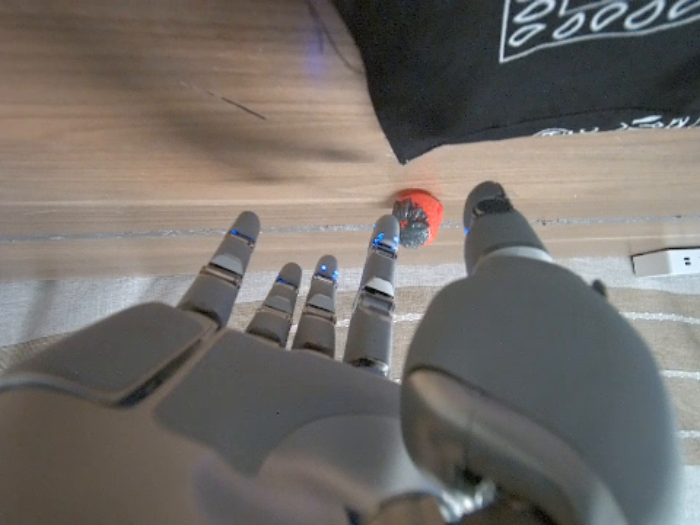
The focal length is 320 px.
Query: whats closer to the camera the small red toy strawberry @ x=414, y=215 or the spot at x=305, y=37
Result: the spot at x=305, y=37
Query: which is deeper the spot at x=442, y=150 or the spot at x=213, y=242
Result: the spot at x=213, y=242
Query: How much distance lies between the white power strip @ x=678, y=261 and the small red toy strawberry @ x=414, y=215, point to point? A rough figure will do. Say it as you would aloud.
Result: sixty-eight centimetres
